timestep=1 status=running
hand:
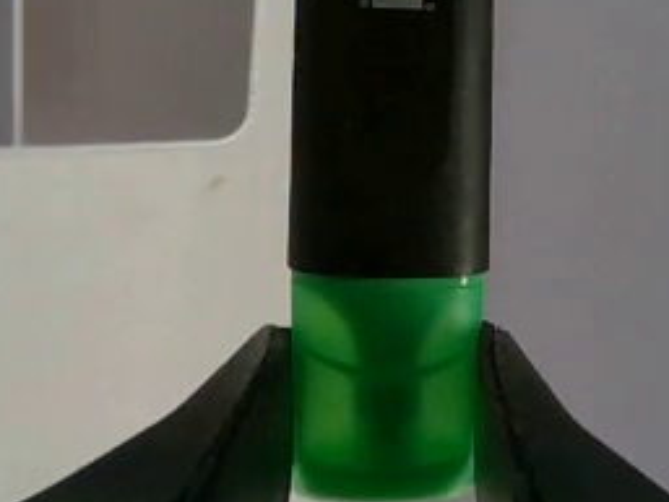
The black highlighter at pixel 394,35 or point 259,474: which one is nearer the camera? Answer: point 259,474
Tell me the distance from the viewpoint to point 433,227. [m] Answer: approx. 0.133 metres
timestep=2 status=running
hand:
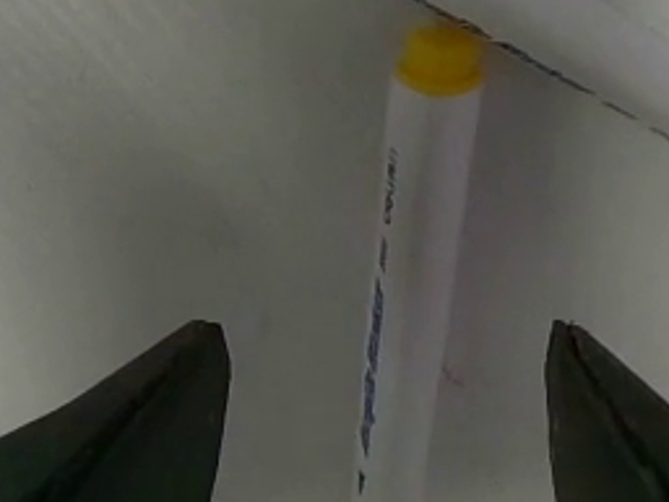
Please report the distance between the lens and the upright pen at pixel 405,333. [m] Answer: approx. 0.170 metres
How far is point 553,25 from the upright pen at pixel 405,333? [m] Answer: approx. 0.057 metres
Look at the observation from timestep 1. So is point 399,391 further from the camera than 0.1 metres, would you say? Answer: yes
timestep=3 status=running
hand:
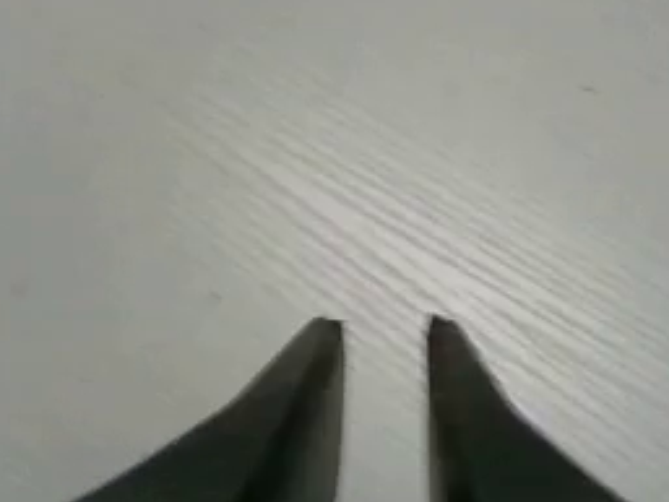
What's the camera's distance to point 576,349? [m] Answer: approx. 0.360 metres
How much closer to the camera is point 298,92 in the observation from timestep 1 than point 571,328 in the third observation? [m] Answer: 0.226 metres
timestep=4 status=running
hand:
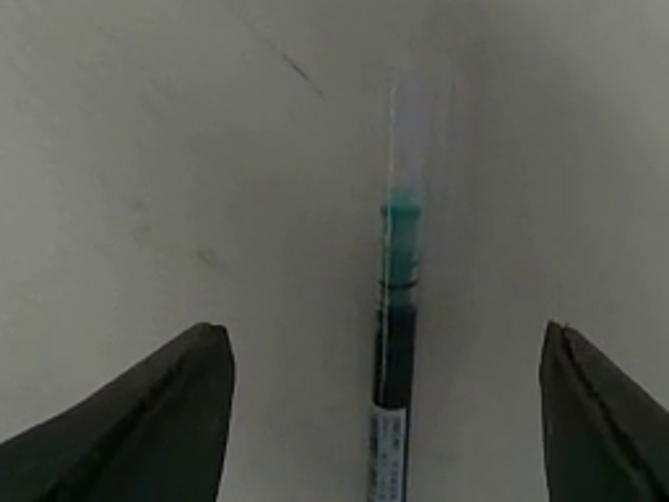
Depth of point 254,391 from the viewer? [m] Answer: approx. 0.261 metres
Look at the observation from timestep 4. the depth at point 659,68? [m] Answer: approx. 0.204 metres
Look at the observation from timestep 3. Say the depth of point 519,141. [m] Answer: approx. 0.375 metres
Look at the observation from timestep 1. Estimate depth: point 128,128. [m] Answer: approx. 0.225 metres
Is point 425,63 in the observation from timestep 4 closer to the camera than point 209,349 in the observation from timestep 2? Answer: no
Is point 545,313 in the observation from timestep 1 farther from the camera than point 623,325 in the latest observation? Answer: yes
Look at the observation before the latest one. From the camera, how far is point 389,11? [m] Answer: approx. 0.388 metres
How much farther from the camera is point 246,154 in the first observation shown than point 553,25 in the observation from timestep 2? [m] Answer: 0.331 metres
